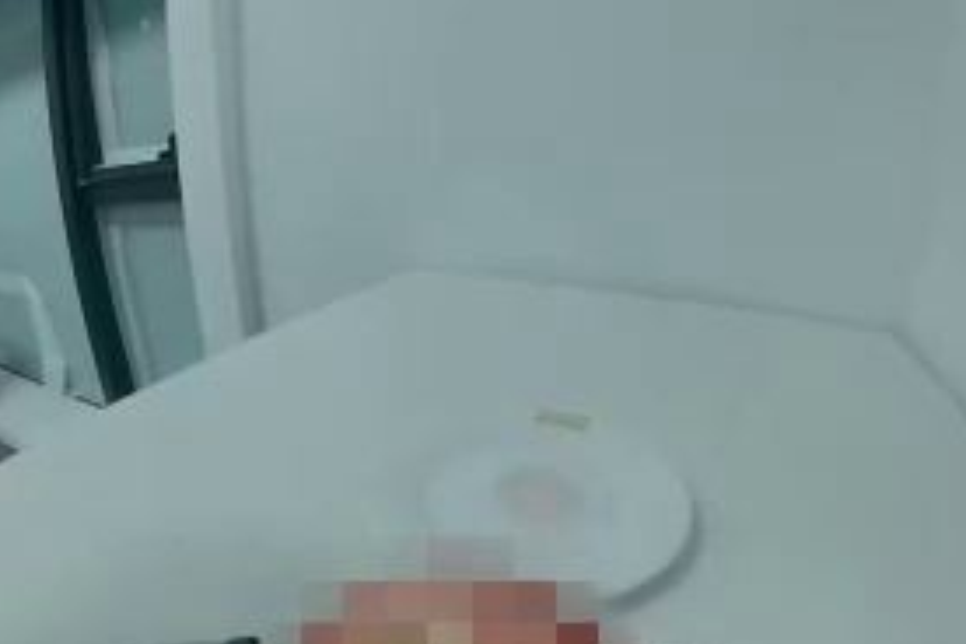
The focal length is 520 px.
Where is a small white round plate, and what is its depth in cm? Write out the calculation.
Location: (596, 509)
Opposite edges: (439, 465), (686, 533)
Size in the image = sqrt((686 - 439)**2 + (533 - 465)**2) = 256 px
Actual size ~ 12.2 cm
Distance = focal length * actual size / size in the image = 520 * 12.2 / 256 = 24.8 cm
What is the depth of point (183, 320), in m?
1.453
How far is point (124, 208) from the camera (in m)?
1.382
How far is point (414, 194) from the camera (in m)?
0.665
